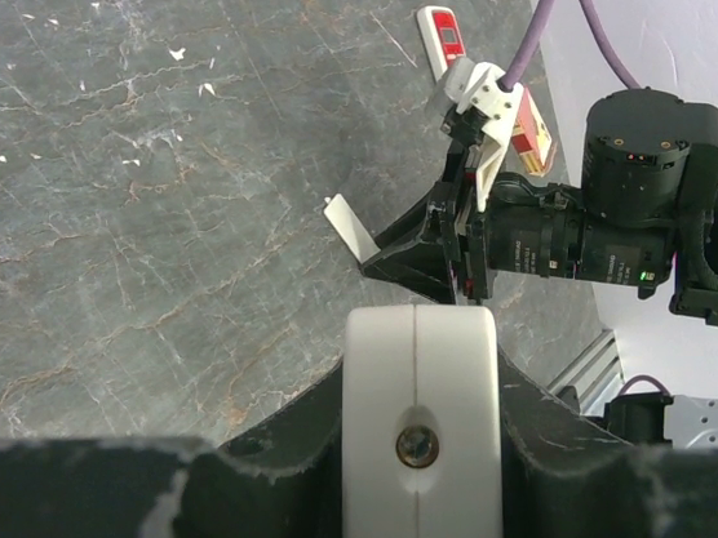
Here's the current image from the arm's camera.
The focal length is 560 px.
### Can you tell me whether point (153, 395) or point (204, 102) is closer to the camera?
point (153, 395)

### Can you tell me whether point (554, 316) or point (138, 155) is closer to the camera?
point (138, 155)

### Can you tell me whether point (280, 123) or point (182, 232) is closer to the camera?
point (182, 232)

